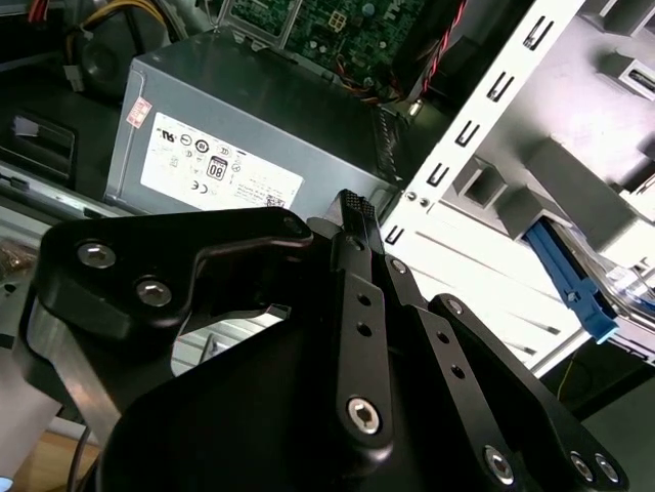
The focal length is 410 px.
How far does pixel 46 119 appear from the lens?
0.202m

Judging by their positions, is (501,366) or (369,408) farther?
(501,366)

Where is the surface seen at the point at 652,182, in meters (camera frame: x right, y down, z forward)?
(0.280, -0.052, 0.343)

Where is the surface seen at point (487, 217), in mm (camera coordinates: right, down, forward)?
(155, -25, 388)

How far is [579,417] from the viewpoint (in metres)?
1.800

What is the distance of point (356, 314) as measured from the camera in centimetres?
8.6

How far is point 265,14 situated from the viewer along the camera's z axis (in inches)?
11.13

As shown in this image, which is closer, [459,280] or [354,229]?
[354,229]

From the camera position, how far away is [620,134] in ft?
1.097

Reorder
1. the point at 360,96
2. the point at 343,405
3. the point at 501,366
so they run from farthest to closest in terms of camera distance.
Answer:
the point at 360,96
the point at 501,366
the point at 343,405

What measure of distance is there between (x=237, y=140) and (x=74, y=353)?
0.147 meters

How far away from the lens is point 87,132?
0.290 meters

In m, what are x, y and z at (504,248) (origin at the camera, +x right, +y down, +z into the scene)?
(0.181, 0.005, 0.411)

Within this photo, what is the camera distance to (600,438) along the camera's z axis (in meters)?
1.738

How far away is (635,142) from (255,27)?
12.68 inches

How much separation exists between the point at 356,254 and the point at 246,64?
0.182 metres

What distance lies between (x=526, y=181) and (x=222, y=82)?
11.12 inches

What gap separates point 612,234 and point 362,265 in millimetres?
195

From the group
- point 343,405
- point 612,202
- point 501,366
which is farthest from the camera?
point 612,202

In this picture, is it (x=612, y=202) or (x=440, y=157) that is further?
(x=612, y=202)

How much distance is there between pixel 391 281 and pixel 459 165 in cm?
9.0

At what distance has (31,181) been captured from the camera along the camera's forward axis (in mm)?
207

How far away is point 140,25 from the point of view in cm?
30.6
